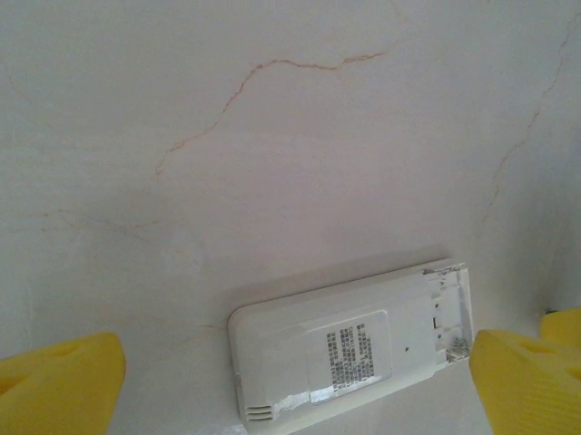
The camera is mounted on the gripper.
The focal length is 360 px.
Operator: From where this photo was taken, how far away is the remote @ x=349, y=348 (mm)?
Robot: approx. 150 mm
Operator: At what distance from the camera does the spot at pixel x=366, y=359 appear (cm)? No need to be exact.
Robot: approx. 15 cm
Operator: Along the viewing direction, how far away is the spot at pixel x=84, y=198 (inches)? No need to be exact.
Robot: approx. 5 in
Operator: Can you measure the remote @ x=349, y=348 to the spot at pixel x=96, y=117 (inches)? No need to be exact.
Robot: approx. 5 in
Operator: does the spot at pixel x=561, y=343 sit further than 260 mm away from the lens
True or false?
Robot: false
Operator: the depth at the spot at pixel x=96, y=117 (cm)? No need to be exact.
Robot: approx. 13 cm
